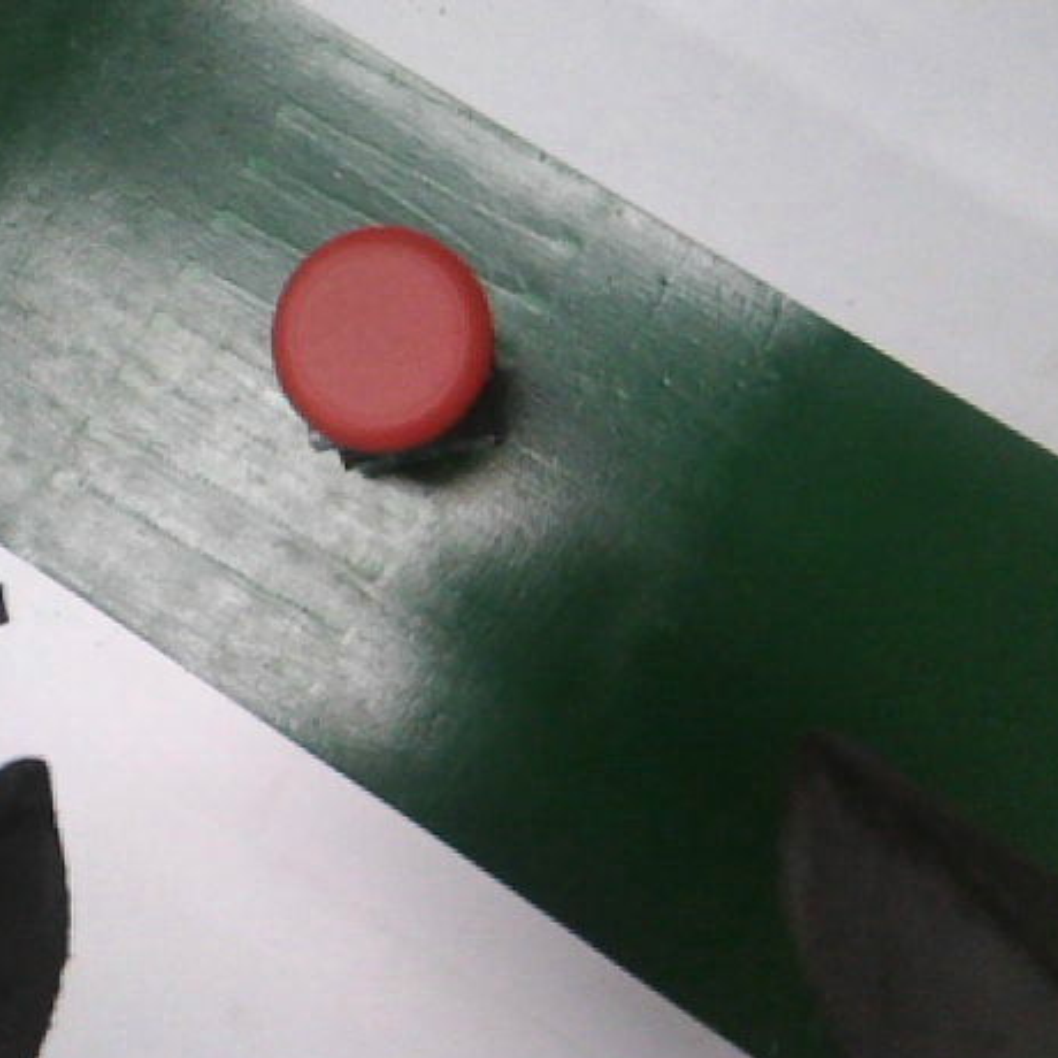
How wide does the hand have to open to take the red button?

The real-world width of the red button is close to 1.4 inches.

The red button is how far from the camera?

From where the picture was taken, the red button is about 7.3 inches away.

